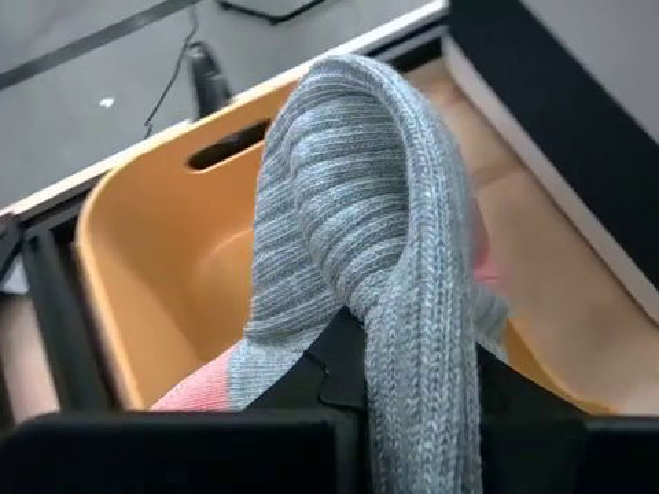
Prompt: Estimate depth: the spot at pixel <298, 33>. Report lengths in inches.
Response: approximately 55.1in

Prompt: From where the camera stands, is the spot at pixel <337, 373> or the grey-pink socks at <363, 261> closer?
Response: the spot at pixel <337, 373>

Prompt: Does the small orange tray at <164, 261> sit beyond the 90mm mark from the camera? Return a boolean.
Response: true

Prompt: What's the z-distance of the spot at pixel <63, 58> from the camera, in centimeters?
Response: approximately 145.8cm

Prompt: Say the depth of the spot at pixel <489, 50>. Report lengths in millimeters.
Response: approximately 237mm

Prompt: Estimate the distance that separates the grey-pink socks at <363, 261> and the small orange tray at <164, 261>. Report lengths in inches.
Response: approximately 6.4in

